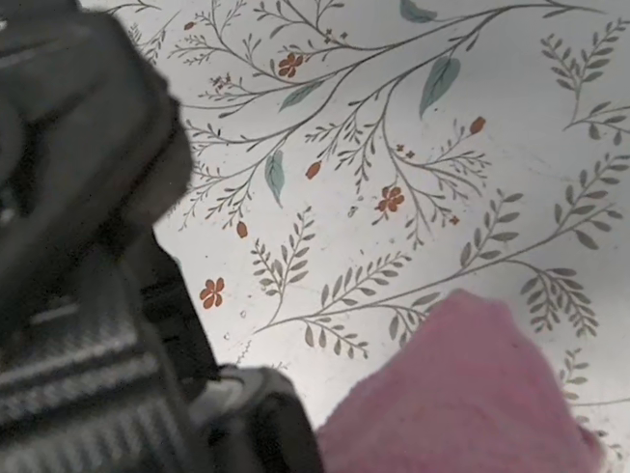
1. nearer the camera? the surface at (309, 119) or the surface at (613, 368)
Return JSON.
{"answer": "surface at (613, 368)"}
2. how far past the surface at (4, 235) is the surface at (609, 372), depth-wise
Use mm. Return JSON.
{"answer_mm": 209}
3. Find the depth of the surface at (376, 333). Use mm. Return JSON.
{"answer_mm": 311}
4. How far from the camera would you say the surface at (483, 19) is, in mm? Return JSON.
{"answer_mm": 338}
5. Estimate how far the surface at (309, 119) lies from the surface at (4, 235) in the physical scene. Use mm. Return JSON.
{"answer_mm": 314}
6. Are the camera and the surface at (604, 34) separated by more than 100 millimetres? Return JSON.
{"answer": true}
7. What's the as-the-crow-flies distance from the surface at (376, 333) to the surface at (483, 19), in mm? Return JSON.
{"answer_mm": 155}
